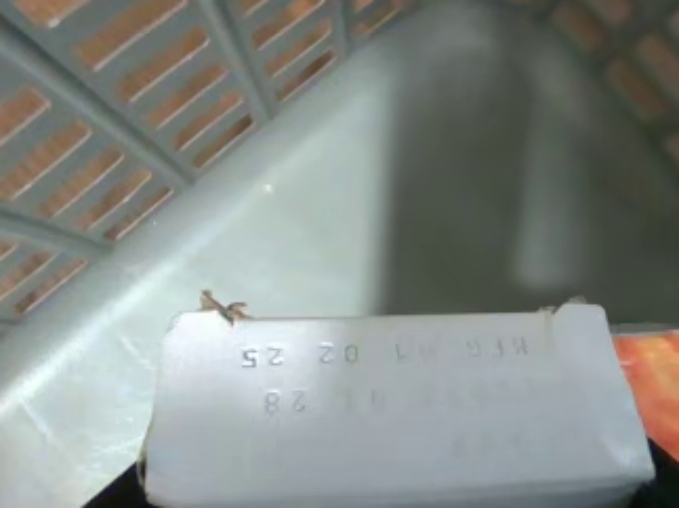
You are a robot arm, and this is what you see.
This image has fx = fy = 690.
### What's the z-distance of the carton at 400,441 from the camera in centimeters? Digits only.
6.9

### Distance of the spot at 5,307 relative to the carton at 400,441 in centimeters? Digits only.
19.2

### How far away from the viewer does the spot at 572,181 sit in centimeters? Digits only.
25.8

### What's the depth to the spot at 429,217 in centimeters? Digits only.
25.7

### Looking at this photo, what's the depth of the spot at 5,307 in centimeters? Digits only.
22.7

